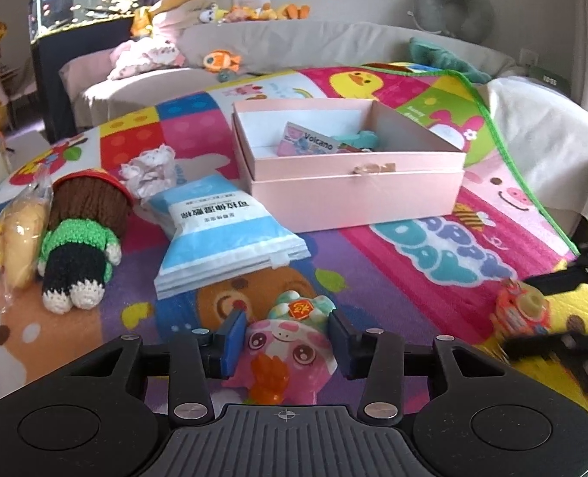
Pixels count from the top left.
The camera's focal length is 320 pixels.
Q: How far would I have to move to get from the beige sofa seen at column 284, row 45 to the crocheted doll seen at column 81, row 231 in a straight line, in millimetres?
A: 1376
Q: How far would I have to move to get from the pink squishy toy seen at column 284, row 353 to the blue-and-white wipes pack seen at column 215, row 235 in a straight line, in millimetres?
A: 100
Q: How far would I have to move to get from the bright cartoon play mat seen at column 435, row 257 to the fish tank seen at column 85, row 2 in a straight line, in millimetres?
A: 2670
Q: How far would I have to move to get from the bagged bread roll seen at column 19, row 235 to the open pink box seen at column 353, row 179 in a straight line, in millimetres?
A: 254
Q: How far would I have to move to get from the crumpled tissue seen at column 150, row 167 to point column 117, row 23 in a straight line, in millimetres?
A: 2306
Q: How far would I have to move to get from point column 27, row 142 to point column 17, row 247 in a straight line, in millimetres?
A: 1158
